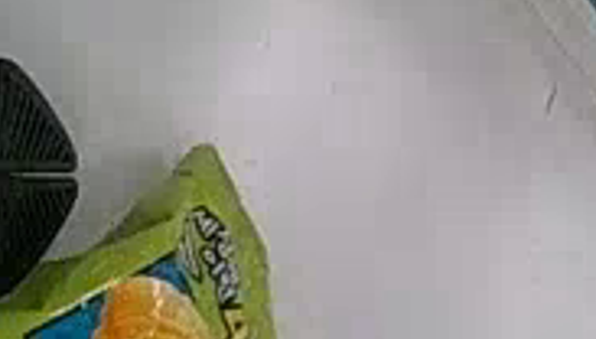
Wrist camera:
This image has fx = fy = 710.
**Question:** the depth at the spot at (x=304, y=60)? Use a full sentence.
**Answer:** Looking through the camera, the spot at (x=304, y=60) is about 11.4 in away.

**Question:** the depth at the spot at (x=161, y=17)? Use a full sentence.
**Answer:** Looking through the camera, the spot at (x=161, y=17) is about 9.4 in away.

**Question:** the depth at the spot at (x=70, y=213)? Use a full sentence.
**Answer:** Looking through the camera, the spot at (x=70, y=213) is about 8.3 in away.

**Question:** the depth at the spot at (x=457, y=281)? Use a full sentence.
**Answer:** Looking through the camera, the spot at (x=457, y=281) is about 14.3 in away.

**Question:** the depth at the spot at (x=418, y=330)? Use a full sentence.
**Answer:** Looking through the camera, the spot at (x=418, y=330) is about 13.4 in away.

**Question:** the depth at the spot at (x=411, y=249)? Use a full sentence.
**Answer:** Looking through the camera, the spot at (x=411, y=249) is about 13.3 in away.

